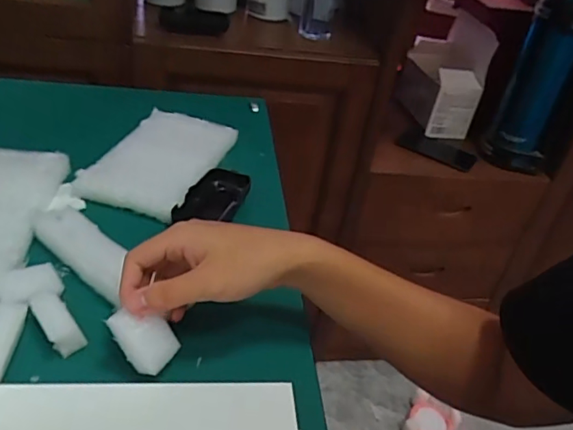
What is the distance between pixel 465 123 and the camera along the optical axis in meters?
1.198

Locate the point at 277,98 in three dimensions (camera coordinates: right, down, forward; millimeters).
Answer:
(-15, -200, 915)

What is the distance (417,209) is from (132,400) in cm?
86.4

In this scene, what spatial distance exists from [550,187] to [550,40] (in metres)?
0.327

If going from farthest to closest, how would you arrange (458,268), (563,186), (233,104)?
(458,268) → (563,186) → (233,104)

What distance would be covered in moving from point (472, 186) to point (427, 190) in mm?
97

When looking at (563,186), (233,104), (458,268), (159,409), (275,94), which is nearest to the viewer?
(159,409)

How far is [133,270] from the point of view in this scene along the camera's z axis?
39.6 cm

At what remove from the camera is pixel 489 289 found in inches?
50.53

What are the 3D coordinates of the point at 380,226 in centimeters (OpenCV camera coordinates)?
(20.6, 2.5, 117.3)

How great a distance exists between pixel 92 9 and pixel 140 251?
0.554 metres

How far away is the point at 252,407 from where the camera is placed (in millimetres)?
391

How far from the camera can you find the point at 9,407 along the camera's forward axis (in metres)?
0.364

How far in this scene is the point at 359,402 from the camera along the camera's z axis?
1.319m

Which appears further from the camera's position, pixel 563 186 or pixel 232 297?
pixel 563 186

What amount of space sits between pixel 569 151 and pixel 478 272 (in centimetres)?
34.2

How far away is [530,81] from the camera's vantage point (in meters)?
1.008

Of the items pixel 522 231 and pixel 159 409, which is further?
pixel 522 231

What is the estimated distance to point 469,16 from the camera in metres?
1.211

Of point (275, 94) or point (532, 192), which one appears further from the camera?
point (532, 192)

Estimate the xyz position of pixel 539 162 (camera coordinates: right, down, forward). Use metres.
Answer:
(0.524, -0.108, 1.104)

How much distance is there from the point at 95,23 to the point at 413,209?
0.704 m

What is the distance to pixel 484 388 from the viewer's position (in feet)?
1.388
